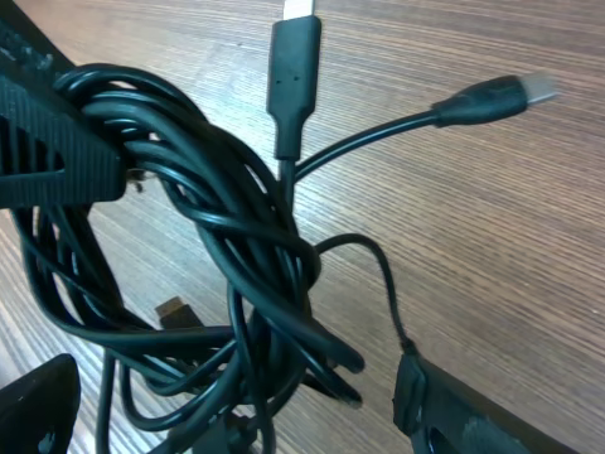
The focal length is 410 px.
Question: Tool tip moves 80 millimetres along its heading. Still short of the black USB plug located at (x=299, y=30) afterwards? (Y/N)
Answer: N

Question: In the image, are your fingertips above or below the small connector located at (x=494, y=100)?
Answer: below

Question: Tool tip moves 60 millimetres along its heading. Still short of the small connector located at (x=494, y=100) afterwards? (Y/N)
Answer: N

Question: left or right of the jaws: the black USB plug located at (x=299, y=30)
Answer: right

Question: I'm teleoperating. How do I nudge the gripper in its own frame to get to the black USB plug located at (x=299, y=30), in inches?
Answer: right by 0.5 inches, up by 2.9 inches, forward by 1.4 inches

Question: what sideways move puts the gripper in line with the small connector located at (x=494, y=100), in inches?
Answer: right by 2.4 inches

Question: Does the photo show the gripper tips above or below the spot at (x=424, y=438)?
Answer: above

